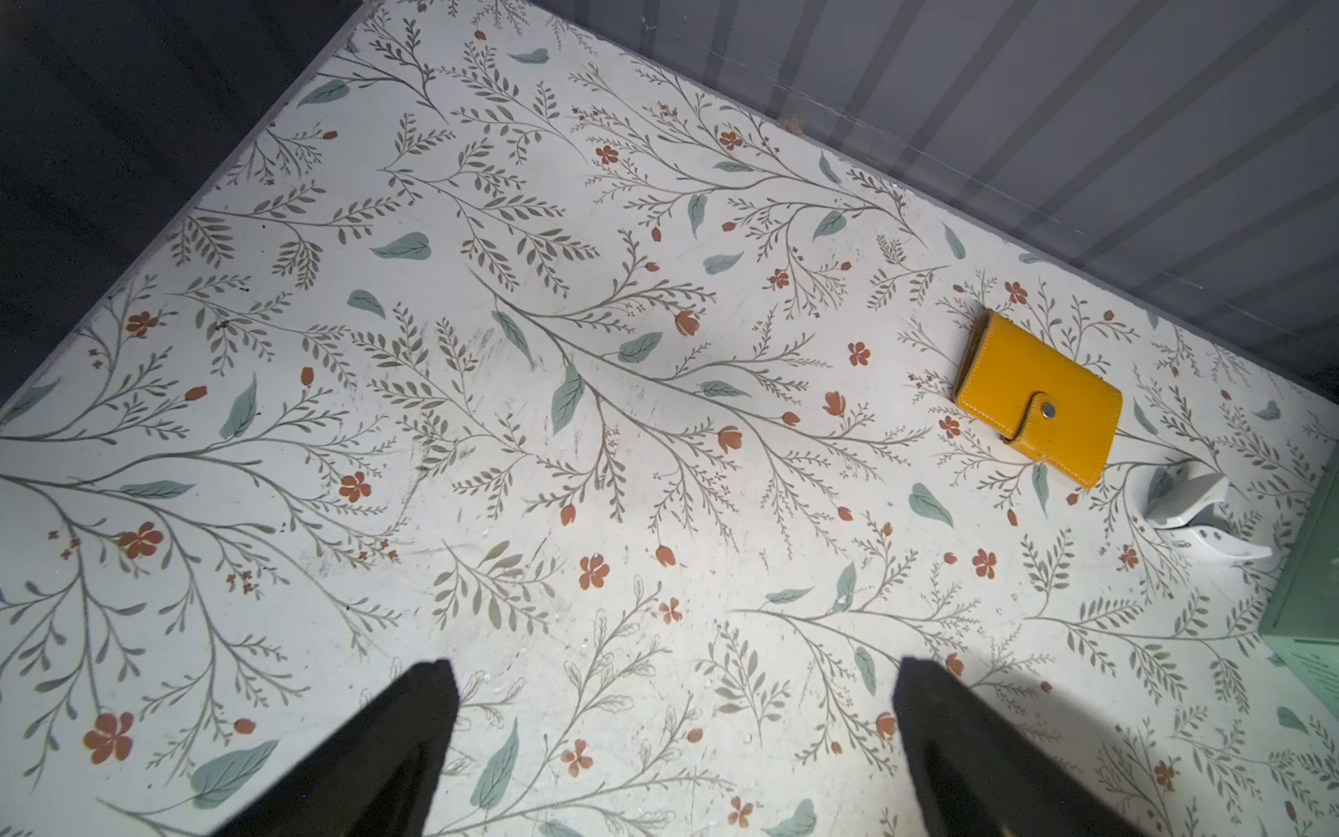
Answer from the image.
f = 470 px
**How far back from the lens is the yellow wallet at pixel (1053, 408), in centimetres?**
It's 30.3 cm away.

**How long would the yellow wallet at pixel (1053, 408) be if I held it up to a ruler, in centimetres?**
It's about 10.7 cm long.

